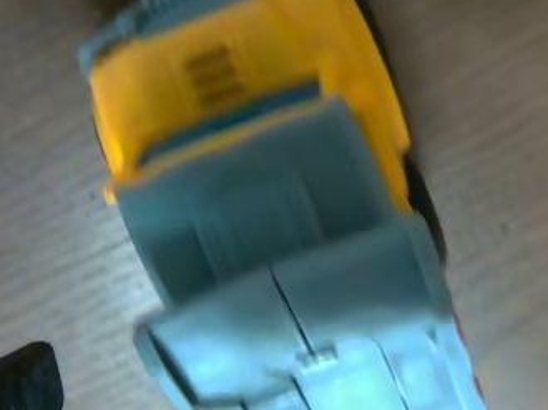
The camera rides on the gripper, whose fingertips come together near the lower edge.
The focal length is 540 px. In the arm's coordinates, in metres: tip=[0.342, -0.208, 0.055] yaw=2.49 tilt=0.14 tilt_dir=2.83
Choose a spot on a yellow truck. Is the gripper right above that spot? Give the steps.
Yellow truck: pixel (261, 148)
Going straight down, the gripper lands at: (312, 393)
Error right in the picture ≈ -0.008 m
Error up in the picture ≈ 0.045 m
Picture right, in the arm's axes = (cos(yaw), sin(yaw)) = (cos(2.49), sin(2.49)) = (-0.795, 0.606)
Picture up, in the arm's axes = (-sin(yaw), cos(yaw)) = (-0.606, -0.795)
Move = error right * picture right + error up * picture up = -0.008 * (-0.795, 0.606) + 0.045 * (-0.606, -0.795) = (-0.021, -0.041) m
New position = tip + move = (0.342, -0.208) + (-0.021, -0.041) = (0.321, -0.249) m
Distance to move = sqrt((-0.021)^2 + (-0.041)^2) = 0.046 m
Lined up (within 0.02 m)? 0.046 >= 0.02, so no
